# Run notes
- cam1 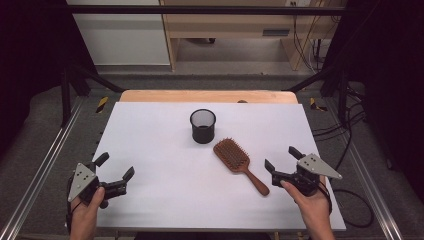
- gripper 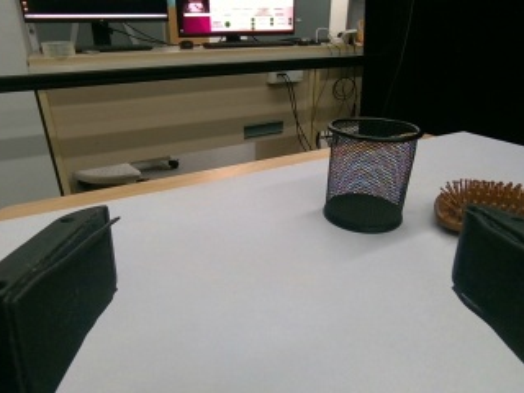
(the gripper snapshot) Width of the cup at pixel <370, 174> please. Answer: 7.8 cm
